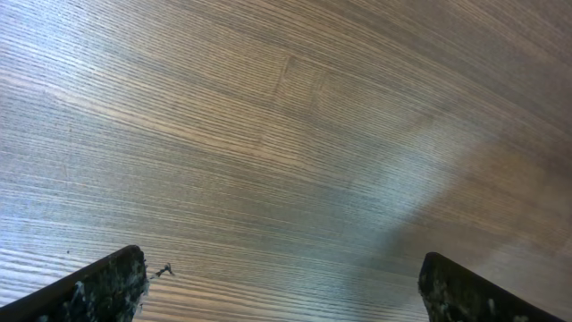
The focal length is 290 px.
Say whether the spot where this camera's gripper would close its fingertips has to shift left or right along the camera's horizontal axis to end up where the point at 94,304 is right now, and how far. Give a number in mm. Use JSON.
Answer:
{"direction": "left", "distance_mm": 47}

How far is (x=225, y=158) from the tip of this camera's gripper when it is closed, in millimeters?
174

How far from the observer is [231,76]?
0.24 m

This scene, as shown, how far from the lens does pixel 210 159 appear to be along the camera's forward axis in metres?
0.25

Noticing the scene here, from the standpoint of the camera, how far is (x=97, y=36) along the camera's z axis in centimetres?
21.1

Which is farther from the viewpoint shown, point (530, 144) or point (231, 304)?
point (530, 144)

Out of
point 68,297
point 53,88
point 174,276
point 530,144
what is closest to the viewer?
point 68,297

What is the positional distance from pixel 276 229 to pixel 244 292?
0.07 metres

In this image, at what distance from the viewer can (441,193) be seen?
13.04 inches

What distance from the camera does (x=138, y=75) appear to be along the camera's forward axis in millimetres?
224

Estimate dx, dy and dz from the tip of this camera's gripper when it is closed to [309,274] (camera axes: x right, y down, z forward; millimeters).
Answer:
(25, 86, 213)

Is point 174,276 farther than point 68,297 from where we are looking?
Yes

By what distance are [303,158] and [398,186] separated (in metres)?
0.11

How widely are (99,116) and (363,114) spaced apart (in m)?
0.23

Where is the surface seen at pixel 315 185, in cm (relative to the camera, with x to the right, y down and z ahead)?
(2.9, 2.3, 28.6)

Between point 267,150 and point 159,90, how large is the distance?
102 mm

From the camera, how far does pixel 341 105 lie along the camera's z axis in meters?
0.28

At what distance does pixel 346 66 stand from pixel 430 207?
0.623ft

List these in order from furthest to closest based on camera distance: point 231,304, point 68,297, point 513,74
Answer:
point 513,74 → point 231,304 → point 68,297

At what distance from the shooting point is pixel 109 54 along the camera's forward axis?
8.49 inches

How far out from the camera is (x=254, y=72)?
247 millimetres

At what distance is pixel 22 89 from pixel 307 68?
0.712 feet

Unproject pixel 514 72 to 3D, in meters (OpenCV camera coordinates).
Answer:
(0.254, -0.100, 0.321)

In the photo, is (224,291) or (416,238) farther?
(416,238)

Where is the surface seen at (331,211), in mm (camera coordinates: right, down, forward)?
(45, 51, 297)

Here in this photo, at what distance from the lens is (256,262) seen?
0.29 m

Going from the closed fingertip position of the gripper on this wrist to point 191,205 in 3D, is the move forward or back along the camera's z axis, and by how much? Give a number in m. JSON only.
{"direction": "forward", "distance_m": 0.163}
